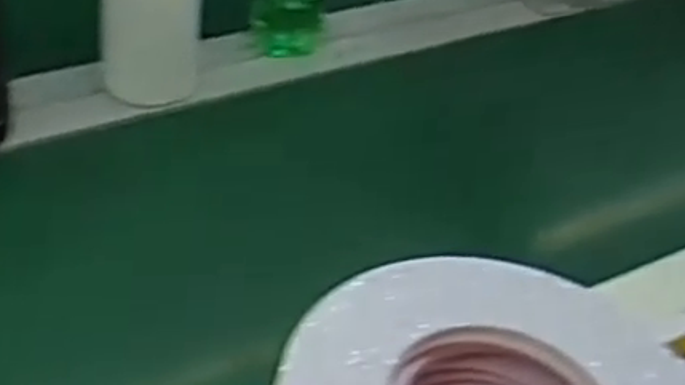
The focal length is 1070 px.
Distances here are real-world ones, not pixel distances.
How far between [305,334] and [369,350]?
0.101 ft

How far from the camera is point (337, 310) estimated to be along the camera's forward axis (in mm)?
523

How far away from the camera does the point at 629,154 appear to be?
0.878 m

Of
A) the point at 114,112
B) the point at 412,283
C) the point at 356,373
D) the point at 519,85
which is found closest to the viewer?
the point at 356,373

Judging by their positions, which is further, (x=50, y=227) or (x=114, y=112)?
(x=50, y=227)

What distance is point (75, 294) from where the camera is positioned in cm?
100.6

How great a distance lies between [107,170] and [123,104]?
0.572 feet

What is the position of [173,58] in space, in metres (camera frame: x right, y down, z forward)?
(-0.132, -0.104, 0.826)

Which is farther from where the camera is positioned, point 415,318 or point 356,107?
point 356,107

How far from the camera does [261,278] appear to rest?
3.207 ft

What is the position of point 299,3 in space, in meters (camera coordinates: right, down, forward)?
(-0.037, -0.160, 0.901)

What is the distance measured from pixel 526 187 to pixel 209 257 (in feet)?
0.970

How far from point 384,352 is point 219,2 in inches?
31.58

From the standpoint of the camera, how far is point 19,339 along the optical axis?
3.324 feet

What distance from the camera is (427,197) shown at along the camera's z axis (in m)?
0.930

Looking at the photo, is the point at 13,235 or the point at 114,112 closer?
the point at 114,112

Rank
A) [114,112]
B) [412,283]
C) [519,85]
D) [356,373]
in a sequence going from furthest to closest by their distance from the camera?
1. [519,85]
2. [114,112]
3. [412,283]
4. [356,373]

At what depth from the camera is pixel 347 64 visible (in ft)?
3.129

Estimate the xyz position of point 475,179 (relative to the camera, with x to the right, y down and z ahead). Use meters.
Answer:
(0.112, -0.011, 0.916)

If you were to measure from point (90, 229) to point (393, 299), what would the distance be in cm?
53.3

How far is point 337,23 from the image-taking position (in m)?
0.981

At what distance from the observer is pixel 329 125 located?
0.967 m

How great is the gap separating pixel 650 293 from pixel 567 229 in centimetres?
9.3
